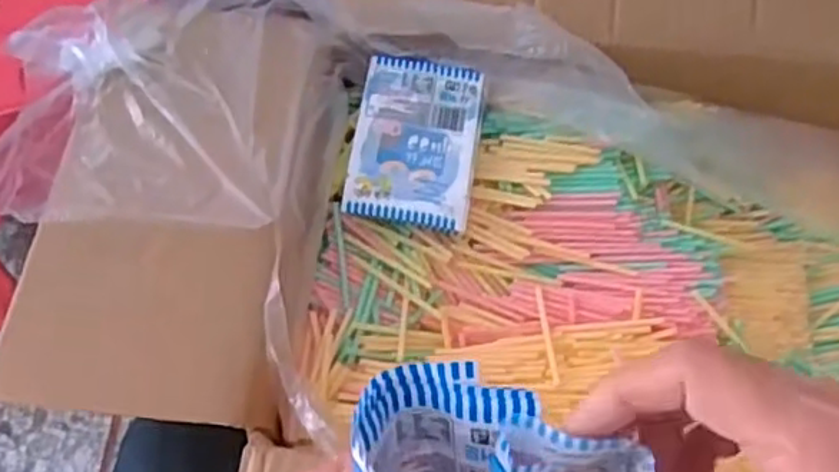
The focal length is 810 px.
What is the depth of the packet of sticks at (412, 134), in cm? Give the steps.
Edges: (428, 59), (399, 222)
Real span ≈ 9.9 cm
Span in pixels = √((428 - 399)² + (222 - 59)²) = 166 px
Depth = focal length · real span / span in pixels = 810 · 9.9 / 166 = 48.3 cm
